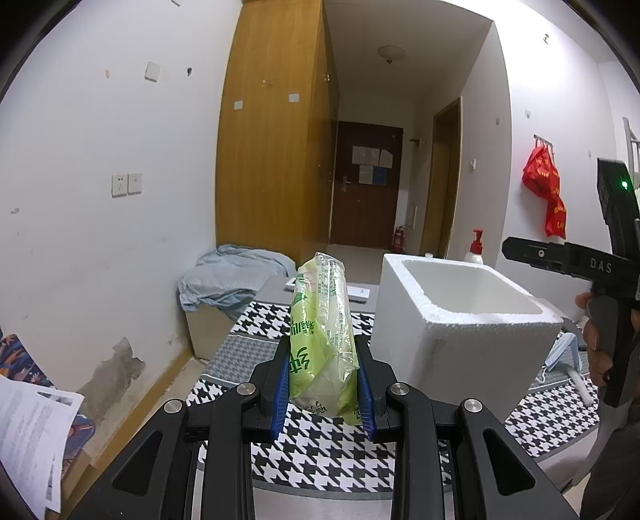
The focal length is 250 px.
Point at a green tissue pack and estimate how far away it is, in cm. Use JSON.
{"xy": [322, 336], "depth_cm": 10.3}
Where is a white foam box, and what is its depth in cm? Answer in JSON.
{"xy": [452, 344], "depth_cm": 16.2}
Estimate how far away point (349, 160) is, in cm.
359.8
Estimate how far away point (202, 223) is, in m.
1.357
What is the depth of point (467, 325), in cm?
15.6
